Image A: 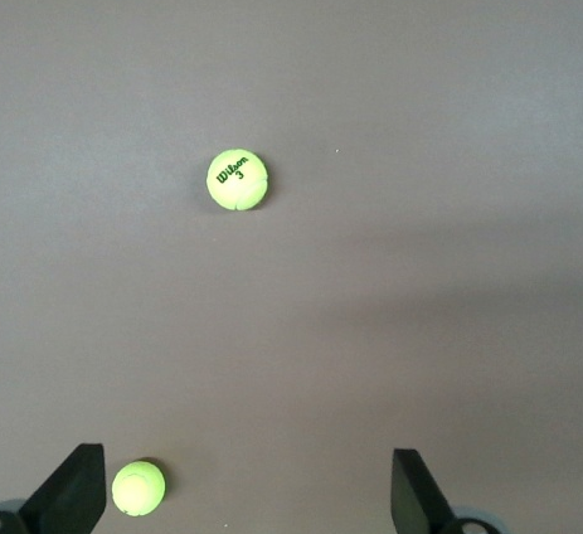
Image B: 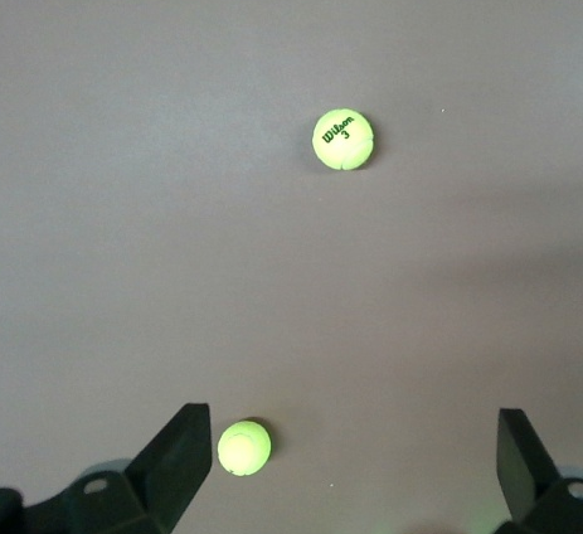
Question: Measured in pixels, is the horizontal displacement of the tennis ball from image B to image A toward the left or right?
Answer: Left

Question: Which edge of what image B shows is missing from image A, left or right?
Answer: Left

